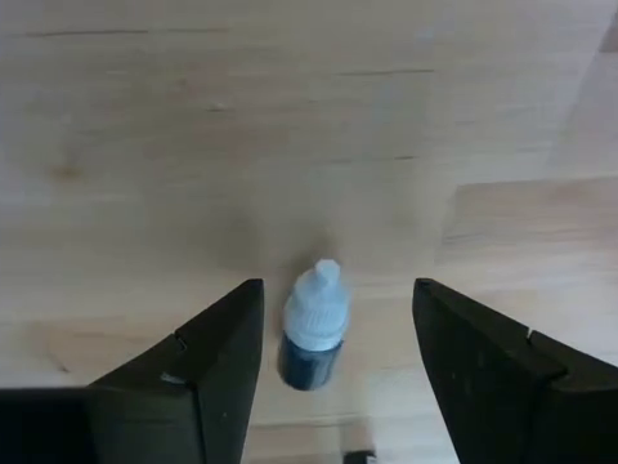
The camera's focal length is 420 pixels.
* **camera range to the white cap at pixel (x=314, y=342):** 4.5 inches
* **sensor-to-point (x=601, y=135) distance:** 3.6 inches
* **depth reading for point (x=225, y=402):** 2.8 inches
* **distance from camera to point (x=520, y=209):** 4.2 inches
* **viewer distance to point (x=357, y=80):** 3.1 inches
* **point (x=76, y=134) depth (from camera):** 3.3 inches
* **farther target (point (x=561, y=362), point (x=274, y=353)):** point (x=274, y=353)
